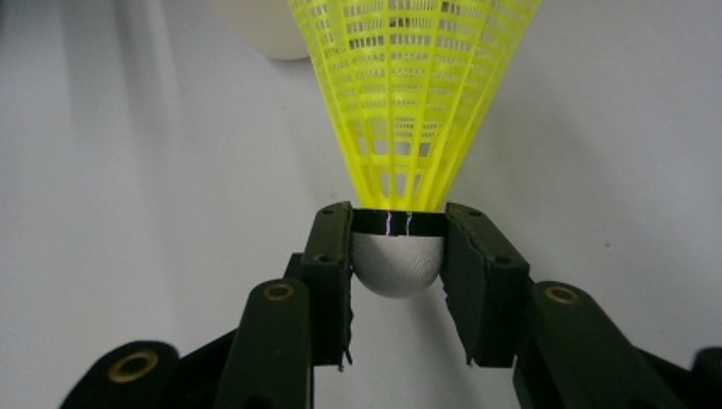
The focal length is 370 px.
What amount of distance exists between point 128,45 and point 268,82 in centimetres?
9.5

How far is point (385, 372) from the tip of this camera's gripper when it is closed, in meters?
0.057

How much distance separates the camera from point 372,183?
0.262 feet

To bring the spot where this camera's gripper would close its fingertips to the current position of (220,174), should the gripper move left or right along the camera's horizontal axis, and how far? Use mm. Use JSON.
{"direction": "left", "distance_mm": 73}

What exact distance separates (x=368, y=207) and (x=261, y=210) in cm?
9.1

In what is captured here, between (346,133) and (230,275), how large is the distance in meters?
0.103

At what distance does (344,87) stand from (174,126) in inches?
5.60

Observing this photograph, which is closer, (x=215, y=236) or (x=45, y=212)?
(x=215, y=236)

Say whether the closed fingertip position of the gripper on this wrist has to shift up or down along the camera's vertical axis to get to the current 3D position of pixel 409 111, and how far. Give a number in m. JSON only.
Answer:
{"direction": "up", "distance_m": 0.025}

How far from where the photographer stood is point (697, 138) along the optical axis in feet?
0.446

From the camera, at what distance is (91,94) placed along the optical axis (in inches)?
7.95

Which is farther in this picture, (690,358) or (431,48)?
(690,358)

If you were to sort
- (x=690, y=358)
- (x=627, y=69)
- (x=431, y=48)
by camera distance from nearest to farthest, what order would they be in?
(x=431, y=48) < (x=690, y=358) < (x=627, y=69)

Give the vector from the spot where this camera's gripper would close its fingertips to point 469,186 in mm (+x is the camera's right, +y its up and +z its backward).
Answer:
(34, 14, -35)

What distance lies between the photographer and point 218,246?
6.31 inches

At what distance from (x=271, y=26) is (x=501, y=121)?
102 mm

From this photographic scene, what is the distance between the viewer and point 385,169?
0.259ft

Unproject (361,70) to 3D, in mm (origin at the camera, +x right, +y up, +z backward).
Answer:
(0, 26, -72)

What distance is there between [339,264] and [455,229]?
0.030 metres

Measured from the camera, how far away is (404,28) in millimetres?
67

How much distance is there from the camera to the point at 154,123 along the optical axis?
0.615 ft

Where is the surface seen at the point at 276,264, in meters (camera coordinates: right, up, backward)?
(-0.034, -0.025, -0.153)

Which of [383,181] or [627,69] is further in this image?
[627,69]

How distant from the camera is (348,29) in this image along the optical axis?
0.070m

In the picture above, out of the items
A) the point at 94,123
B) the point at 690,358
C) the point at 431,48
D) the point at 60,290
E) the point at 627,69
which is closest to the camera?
the point at 431,48

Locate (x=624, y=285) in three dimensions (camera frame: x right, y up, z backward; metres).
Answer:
(0.091, -0.028, -0.126)

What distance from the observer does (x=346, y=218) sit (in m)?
0.084
